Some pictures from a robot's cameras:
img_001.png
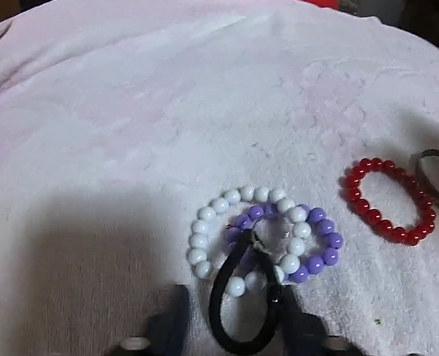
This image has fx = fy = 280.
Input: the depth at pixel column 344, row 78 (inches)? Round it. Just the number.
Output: 10
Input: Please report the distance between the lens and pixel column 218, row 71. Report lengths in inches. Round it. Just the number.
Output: 10
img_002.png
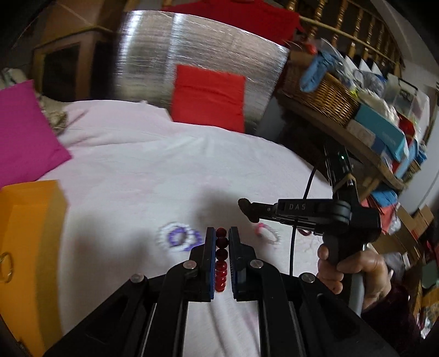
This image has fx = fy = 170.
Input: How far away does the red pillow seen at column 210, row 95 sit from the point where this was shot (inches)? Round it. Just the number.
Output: 31
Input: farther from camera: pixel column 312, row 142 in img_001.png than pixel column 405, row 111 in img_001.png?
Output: No.
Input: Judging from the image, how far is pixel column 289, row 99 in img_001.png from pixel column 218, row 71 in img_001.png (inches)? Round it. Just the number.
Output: 3
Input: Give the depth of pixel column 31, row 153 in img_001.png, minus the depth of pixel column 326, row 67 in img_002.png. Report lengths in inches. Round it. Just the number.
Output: -13
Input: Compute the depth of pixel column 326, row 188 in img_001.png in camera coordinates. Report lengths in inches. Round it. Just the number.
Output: 6
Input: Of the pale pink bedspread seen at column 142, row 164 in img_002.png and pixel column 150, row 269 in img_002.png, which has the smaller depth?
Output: pixel column 150, row 269 in img_002.png
